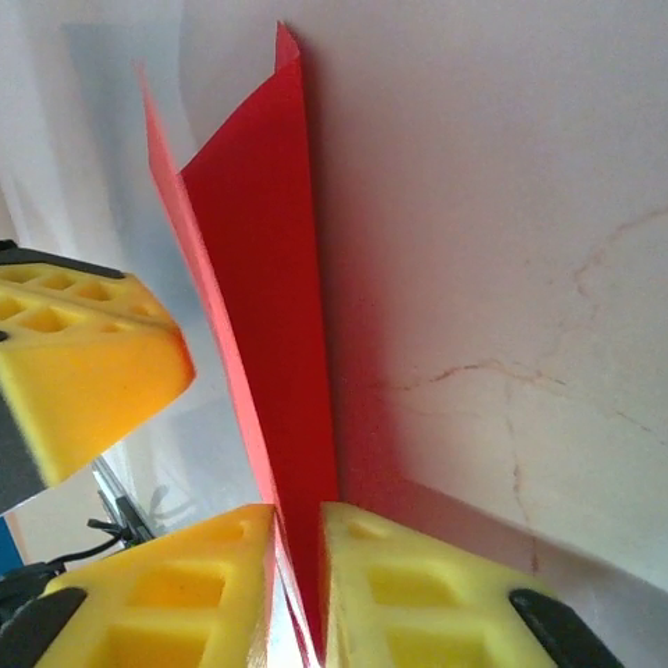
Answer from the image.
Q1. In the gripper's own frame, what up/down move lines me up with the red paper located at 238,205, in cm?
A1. It's 4.8 centimeters up in the gripper's frame.

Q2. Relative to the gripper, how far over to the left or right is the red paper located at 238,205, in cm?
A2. Something like 1.1 centimeters left.

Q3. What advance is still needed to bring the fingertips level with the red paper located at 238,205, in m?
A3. Roughly 0.034 meters ahead of the tips.

